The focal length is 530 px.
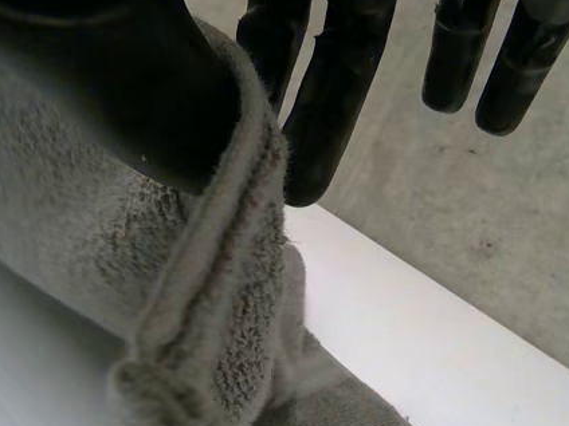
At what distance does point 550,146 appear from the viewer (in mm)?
603

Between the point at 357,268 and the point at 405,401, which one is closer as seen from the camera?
the point at 405,401

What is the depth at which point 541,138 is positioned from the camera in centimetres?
60.8

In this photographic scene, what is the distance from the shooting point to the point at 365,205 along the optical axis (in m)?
0.743

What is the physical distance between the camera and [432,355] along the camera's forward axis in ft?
1.777

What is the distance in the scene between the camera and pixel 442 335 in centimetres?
57.9

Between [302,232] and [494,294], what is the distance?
0.825 feet

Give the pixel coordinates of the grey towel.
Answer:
(203,371)

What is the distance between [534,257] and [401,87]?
0.893ft

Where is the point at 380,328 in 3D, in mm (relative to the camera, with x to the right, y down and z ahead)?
(101, 122, 549)

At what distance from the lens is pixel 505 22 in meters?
0.624

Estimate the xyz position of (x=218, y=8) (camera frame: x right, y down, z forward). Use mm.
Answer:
(-106, -326, 865)

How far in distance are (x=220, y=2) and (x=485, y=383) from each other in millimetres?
682

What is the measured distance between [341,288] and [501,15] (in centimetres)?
37.1

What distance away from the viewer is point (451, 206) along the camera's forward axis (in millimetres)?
674

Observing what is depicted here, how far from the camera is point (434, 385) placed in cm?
50.3
